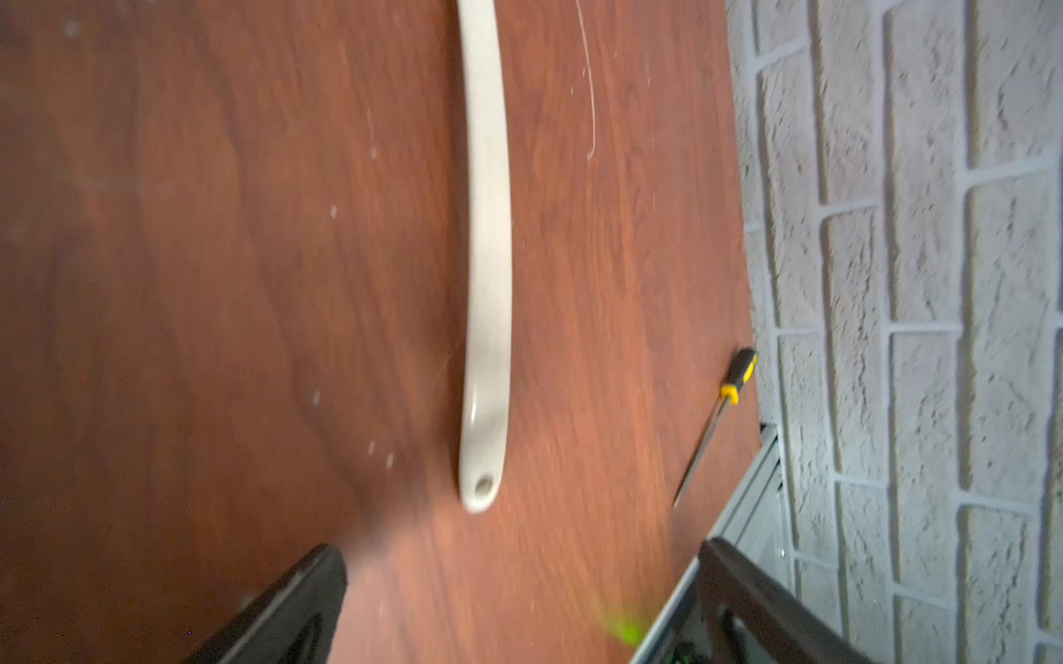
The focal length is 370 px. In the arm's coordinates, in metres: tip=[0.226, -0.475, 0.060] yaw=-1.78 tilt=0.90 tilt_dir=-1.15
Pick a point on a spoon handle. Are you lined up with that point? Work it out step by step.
Spoon handle: at (488, 259)
Spot straight below the gripper: (436, 502)
Error right in the image ≈ 0.011 m
Error up in the image ≈ 0.076 m
Image right, in the arm's axes = (cos(yaw), sin(yaw)) = (cos(-1.78), sin(-1.78)) = (-0.208, -0.978)
Image up, in the arm's axes = (-sin(yaw), cos(yaw)) = (0.978, -0.208)
Move = error right × image right + error up × image up = 0.011 × (-0.208, -0.978) + 0.076 × (0.978, -0.208) = (0.072, -0.027) m
New position = tip + move = (0.226, -0.475) + (0.072, -0.027) = (0.298, -0.502) m
Length of the move = √(0.072² + (-0.027)²) = 0.077 m
Lined up (within 0.02 m)? 0.077 ≥ 0.02, so no
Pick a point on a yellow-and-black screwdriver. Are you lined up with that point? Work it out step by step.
Yellow-and-black screwdriver: at (739, 371)
Spot straight below the gripper: (436, 502)
Error right in the image ≈ 0.309 m
Error up in the image ≈ 0.025 m
Image right, in the arm's axes = (cos(yaw), sin(yaw)) = (cos(-1.78), sin(-1.78)) = (-0.208, -0.978)
Image up, in the arm's axes = (-sin(yaw), cos(yaw)) = (0.978, -0.208)
Move = error right × image right + error up × image up = 0.309 × (-0.208, -0.978) + 0.025 × (0.978, -0.208) = (-0.040, -0.307) m
New position = tip + move = (0.226, -0.475) + (-0.040, -0.307) = (0.186, -0.782) m
Length of the move = √((-0.040)² + (-0.307)²) = 0.310 m
Lined up (within 0.02 m)? 0.310 ≥ 0.02, so no
